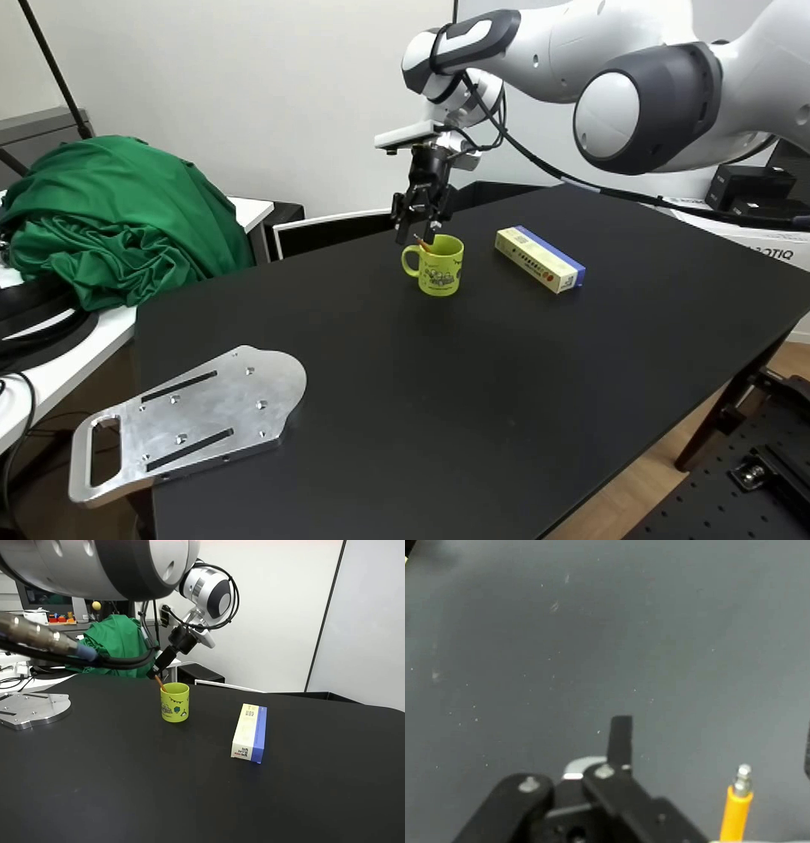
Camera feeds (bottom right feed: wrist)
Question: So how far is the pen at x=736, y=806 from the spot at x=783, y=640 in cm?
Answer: 17.4

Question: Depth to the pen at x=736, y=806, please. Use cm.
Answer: 15.4

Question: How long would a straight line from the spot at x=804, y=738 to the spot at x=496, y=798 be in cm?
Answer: 21.1

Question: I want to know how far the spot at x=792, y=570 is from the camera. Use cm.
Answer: 31.2

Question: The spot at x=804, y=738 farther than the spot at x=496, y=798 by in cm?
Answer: 15.7

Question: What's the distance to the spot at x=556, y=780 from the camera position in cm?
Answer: 33.1

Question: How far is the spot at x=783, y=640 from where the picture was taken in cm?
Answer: 29.6

